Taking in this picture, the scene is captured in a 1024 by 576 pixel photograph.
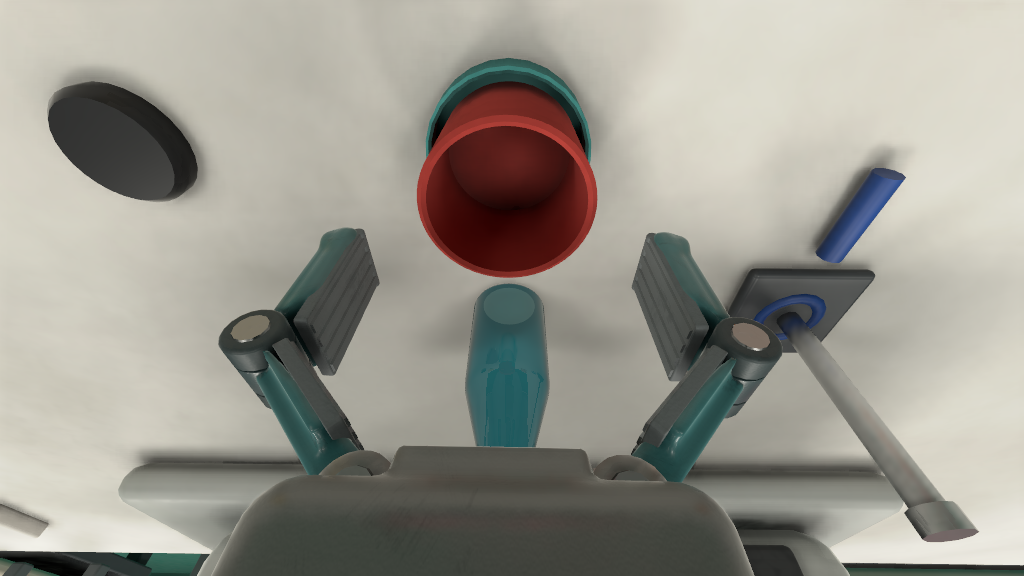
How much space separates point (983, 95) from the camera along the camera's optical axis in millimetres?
198

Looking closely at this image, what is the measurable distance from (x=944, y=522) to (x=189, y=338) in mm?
525

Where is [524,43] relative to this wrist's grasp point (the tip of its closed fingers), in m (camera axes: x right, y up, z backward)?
(0.009, 0.109, -0.048)

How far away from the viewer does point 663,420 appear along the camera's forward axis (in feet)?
0.247

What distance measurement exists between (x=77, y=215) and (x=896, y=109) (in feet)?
1.658

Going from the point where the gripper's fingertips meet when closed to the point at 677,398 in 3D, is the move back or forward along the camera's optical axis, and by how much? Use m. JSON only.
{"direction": "back", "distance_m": 0.057}

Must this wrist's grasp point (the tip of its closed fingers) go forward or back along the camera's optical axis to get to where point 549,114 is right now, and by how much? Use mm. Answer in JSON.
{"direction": "forward", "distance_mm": 21}

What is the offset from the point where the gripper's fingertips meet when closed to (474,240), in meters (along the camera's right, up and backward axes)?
(-0.018, 0.015, -0.066)

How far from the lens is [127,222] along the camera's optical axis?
0.837ft

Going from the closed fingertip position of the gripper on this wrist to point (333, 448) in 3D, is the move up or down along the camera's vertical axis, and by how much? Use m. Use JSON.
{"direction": "down", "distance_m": 0.044}

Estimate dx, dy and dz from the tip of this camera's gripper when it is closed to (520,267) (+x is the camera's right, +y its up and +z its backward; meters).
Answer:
(0.007, 0.000, -0.057)

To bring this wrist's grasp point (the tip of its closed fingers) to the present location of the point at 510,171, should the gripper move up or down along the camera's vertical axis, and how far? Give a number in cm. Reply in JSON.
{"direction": "up", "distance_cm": 5.7}

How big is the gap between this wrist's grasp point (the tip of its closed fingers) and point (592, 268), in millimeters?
154

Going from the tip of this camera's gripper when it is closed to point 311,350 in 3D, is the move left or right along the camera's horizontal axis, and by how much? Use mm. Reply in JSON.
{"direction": "left", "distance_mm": 53}

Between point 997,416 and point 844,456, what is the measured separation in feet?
0.478

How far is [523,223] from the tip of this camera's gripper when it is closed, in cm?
9.0

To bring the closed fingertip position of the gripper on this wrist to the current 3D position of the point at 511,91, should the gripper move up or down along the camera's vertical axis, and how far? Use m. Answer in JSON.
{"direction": "up", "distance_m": 0.079}

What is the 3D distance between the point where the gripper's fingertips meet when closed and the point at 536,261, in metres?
0.058

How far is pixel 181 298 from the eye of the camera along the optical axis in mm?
302

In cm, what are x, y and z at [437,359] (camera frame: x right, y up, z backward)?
(-7.0, -6.7, -35.0)
